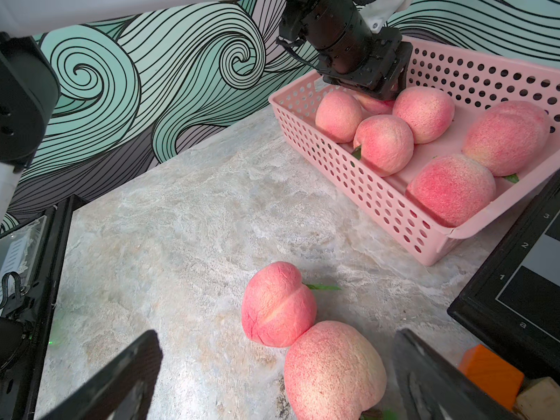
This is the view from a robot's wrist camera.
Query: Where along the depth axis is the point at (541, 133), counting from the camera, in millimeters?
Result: I'd say 267 mm.
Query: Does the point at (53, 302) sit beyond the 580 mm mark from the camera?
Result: no
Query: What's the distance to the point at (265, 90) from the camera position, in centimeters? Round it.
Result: Looks like 59 cm.
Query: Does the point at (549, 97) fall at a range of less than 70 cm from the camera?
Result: yes
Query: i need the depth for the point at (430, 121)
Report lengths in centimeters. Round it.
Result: 32 cm from the camera.
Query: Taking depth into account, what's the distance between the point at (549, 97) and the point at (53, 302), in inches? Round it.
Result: ~29 in
